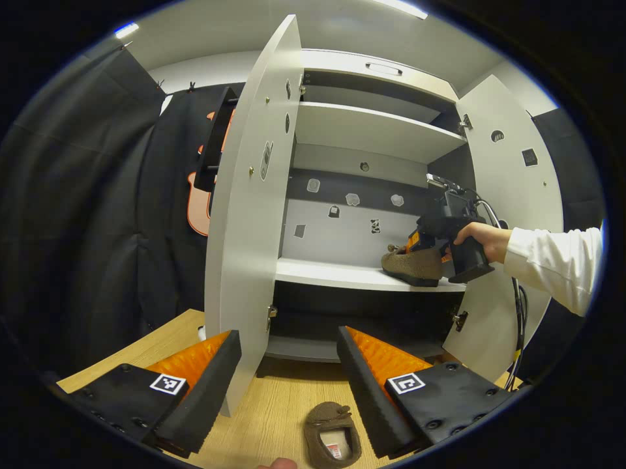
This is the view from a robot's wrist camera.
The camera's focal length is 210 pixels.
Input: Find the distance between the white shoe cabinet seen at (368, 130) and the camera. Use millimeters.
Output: ~570mm
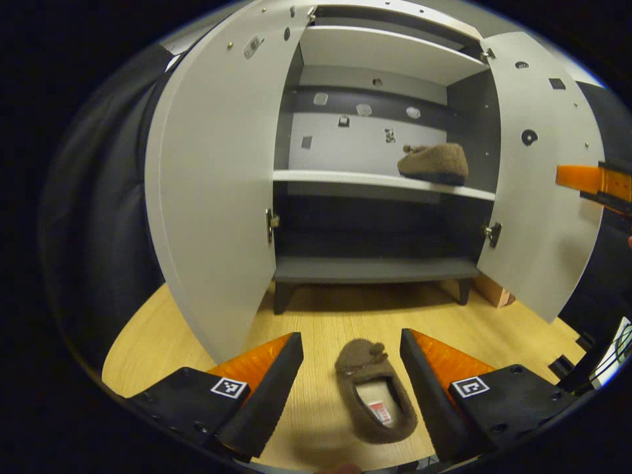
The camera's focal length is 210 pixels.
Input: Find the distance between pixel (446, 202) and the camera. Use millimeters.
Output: ~592mm
